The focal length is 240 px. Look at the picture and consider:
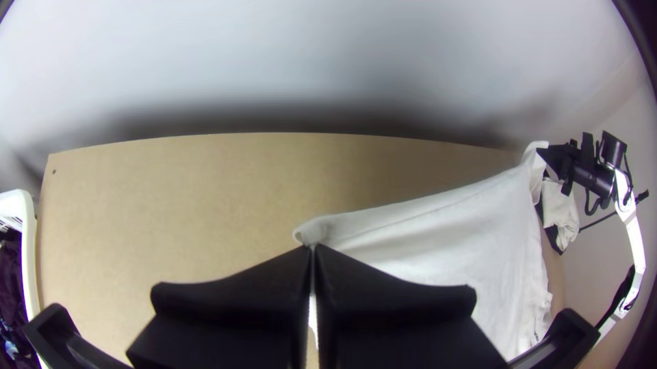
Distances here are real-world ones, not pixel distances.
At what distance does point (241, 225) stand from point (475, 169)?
0.399 meters

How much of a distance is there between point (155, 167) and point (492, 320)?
51.5 centimetres

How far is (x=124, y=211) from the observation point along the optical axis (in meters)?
0.176

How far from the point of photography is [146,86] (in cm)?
25.8

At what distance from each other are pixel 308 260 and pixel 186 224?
6.23 inches

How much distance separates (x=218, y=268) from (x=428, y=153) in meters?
0.316

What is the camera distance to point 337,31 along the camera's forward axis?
25.6 centimetres

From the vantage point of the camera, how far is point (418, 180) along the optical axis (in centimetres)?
29.5

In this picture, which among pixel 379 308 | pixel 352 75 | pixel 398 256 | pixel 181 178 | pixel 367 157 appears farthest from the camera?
pixel 352 75

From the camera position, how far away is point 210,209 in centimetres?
20.5

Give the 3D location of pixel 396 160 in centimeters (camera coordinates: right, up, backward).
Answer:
(11.1, 3.7, -29.5)

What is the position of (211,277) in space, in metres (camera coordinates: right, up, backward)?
(-0.088, -0.077, -0.184)

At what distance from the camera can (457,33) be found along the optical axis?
0.254 meters

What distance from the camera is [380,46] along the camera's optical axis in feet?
0.930

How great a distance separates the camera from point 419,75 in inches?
13.62

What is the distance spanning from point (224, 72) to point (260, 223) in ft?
0.718

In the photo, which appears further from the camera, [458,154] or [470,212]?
[458,154]

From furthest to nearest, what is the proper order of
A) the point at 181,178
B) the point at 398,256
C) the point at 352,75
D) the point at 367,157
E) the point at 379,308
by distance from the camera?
1. the point at 352,75
2. the point at 367,157
3. the point at 398,256
4. the point at 181,178
5. the point at 379,308

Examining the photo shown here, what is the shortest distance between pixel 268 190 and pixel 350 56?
0.227 metres

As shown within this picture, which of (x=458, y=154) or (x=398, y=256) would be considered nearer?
(x=398, y=256)

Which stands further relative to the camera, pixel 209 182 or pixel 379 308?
pixel 209 182

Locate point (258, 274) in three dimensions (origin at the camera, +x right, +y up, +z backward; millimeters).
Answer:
(-16, -25, -64)

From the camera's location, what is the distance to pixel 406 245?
24.8 cm
